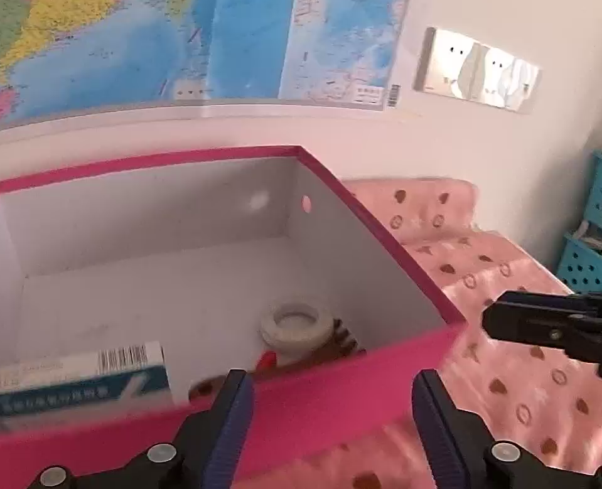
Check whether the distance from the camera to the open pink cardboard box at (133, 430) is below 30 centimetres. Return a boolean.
true
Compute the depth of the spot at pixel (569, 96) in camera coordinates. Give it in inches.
It's roughly 21.5 inches from the lens.
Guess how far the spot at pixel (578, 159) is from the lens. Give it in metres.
It's 0.661 metres away.
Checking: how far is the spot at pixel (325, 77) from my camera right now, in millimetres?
About 376 millimetres.
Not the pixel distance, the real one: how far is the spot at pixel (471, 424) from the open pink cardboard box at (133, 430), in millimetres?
Roughly 125 millimetres.
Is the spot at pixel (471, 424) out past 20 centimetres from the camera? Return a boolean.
false
